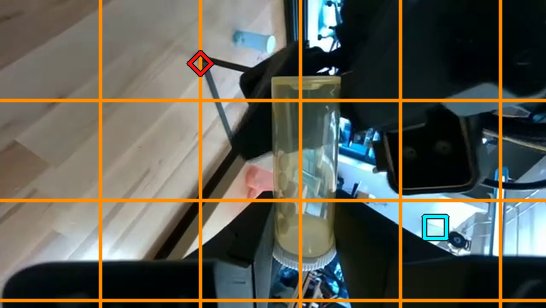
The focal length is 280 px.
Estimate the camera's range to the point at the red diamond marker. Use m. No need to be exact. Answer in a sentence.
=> The range from the camera to the point at the red diamond marker is 0.38 m.
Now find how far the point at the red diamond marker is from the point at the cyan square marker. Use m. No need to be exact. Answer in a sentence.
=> As the crow flies, the point at the cyan square marker to the point at the red diamond marker is 4.59 m.
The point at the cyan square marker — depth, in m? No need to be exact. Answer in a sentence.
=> The camera depth at the point at the cyan square marker is 4.08 m.
